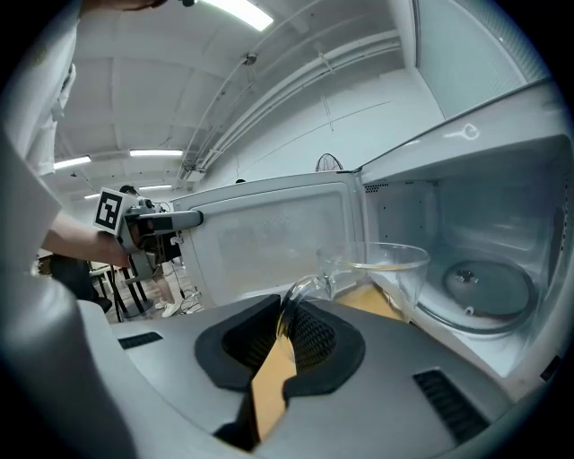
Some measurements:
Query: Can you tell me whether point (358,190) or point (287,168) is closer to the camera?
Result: Comparing how far point (358,190) and point (287,168) are from the camera, the nearer is point (358,190).
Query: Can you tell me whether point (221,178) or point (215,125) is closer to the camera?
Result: Comparing how far point (221,178) and point (215,125) are from the camera, the nearer is point (215,125).
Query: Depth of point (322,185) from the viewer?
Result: Point (322,185) lies at roughly 23.4 centimeters from the camera.
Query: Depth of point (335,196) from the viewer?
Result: The scene depth at point (335,196) is 24.3 centimeters.
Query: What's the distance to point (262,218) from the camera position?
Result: In this image, the depth of point (262,218) is roughly 22.2 centimeters.
